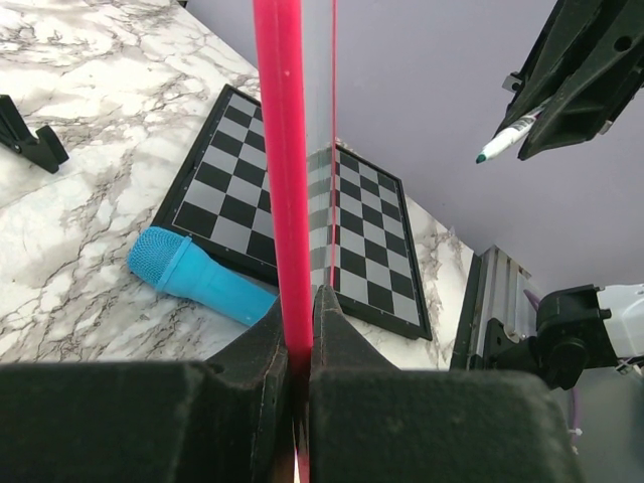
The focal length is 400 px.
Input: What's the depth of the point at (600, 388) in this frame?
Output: 61.8 centimeters.
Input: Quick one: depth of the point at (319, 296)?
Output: 12.8 centimeters.
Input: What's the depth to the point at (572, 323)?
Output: 40.6 centimeters.
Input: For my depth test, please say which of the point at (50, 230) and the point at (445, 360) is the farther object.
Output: The point at (445, 360).
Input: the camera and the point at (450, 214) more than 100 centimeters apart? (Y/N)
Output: N.
